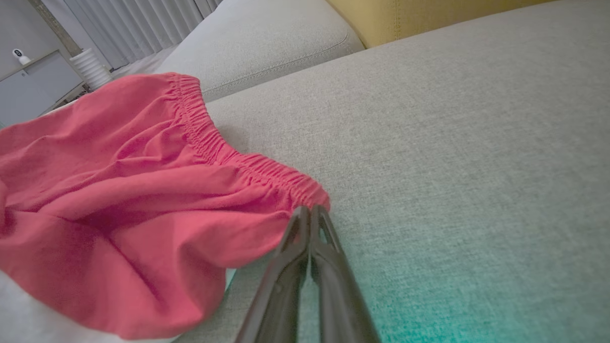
What's the depth to the spot at pixel (212, 34)? Measure in m. Just the number. 0.676
closer to camera: the spot at pixel (567, 277) or the spot at pixel (78, 129)? spot at pixel (567, 277)
I want to know how far the spot at pixel (345, 65) is from the camera. Measure in m. Just the number. 0.277
